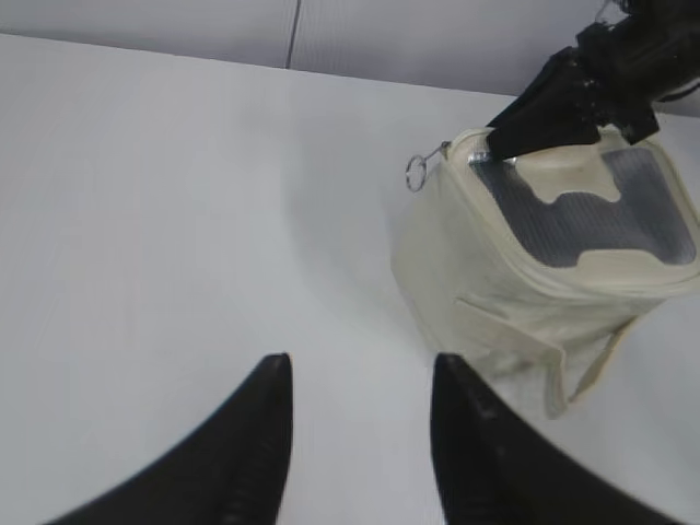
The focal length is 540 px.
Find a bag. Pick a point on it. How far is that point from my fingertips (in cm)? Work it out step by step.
Where the fingertips would meet: pixel (362, 403), depth ≈ 12.0 cm
Bag: pixel (531, 257), depth ≈ 31.9 cm
Forward = object depth − fingertip depth = 31.9 − 12.0 = 19.9 cm
Right of the fingertips ≈ 10.4 cm
Down from the fingertips ≈ -2.8 cm
Total distance = √(forward² + right² + down²) = √(19.9² + 10.4² + (-2.8)²) = 22.6 cm
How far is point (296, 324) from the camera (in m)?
0.41
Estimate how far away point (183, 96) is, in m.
0.55
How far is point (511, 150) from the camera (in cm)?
37.8
